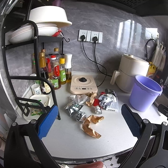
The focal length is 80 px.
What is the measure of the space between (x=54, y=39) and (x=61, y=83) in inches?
12.65

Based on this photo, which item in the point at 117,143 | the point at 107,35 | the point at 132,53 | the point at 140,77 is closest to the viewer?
the point at 117,143

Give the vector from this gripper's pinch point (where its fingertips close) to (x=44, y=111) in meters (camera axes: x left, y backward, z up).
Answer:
(0.143, -0.102, -0.057)

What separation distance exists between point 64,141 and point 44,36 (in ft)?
1.187

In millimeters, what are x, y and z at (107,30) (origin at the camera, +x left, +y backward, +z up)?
(-171, -484, 409)

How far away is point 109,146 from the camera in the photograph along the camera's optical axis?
21.8 centimetres

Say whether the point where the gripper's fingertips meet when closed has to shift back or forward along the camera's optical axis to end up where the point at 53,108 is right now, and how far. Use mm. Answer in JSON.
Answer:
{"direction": "back", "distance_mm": 33}

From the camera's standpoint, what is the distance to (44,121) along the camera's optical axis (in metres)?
0.070

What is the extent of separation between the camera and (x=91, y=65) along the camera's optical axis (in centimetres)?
63.1

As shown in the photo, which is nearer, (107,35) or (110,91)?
(110,91)

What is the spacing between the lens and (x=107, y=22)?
0.448 meters

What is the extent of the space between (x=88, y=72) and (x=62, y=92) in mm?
283

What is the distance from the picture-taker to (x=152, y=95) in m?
0.277

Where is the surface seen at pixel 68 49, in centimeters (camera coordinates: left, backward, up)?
(11.7, -55.0, 25.7)

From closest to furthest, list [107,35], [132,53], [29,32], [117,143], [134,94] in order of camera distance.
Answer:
[29,32] < [117,143] < [134,94] < [107,35] < [132,53]

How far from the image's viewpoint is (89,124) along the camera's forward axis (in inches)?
10.74

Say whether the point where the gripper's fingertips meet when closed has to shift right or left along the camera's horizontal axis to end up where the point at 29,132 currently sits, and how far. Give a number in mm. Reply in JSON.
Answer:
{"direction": "left", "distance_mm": 59}

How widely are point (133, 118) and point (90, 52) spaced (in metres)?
0.578

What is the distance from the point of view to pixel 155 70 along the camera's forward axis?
23.73 inches

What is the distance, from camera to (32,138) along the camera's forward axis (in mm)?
43

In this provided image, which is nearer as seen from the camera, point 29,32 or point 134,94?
point 29,32

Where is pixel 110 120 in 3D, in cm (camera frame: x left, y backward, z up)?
(-11.9, -32.8, -17.2)

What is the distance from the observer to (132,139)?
226 millimetres

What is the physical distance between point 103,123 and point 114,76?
13.52 inches

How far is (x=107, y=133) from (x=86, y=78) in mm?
425

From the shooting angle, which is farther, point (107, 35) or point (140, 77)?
point (107, 35)

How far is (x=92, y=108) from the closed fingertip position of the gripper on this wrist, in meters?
0.282
